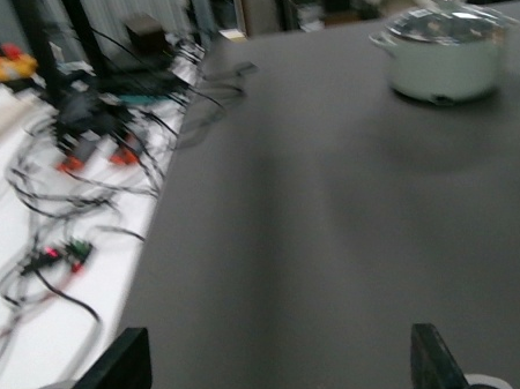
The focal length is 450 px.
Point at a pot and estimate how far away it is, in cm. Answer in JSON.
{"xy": [446, 46], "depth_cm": 84.0}
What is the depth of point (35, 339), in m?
0.559
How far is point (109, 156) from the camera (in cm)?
91.2
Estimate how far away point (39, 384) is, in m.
0.506
